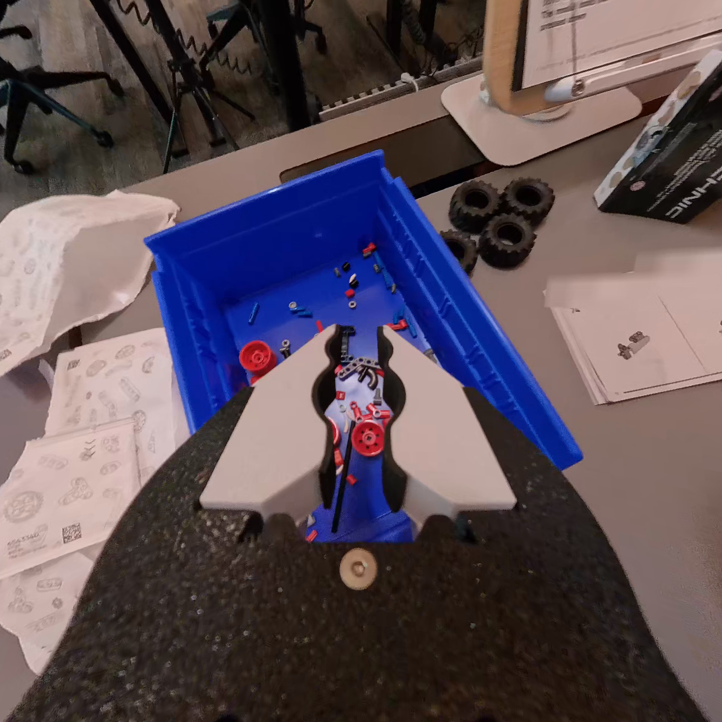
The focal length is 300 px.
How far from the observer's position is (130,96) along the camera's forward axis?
1577mm

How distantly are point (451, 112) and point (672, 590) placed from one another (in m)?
0.558

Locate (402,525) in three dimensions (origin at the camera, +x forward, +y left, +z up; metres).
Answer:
(0.222, -0.030, -0.120)

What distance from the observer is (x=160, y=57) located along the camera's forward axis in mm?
1660

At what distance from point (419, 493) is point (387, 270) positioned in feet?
0.987

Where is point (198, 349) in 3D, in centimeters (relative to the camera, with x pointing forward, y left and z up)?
(23.9, 12.8, 0.9)

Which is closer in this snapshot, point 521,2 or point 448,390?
point 448,390

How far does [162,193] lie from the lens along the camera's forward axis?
39.4 centimetres

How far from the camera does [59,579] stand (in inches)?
8.67

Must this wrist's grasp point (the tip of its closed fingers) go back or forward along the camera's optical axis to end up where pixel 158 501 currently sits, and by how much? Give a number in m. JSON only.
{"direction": "back", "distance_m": 0.089}

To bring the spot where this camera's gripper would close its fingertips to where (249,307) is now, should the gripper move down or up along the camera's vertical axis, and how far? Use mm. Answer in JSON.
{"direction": "up", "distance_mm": 45}

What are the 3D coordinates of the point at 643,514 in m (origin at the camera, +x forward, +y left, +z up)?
(0.253, -0.236, -0.129)

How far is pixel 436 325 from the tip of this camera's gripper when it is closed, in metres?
0.144

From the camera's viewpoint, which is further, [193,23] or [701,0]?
[193,23]

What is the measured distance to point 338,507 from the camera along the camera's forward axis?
26.1 centimetres

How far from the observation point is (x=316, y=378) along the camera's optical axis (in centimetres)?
10.0

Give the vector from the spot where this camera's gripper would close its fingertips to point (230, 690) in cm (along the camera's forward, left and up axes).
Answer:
(-11.4, 1.7, -5.6)

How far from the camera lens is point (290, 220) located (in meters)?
0.280

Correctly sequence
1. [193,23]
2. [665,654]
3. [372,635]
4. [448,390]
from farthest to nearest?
[193,23], [665,654], [448,390], [372,635]

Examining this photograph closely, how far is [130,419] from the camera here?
255 millimetres

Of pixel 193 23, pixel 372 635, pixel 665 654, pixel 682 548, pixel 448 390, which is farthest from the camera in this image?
pixel 193 23

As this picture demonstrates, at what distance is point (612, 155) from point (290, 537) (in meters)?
0.541

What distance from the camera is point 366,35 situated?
1638 millimetres

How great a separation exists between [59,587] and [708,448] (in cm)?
53.4

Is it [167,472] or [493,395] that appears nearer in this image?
[167,472]

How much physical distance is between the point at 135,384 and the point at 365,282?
238mm

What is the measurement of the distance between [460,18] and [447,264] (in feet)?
7.486
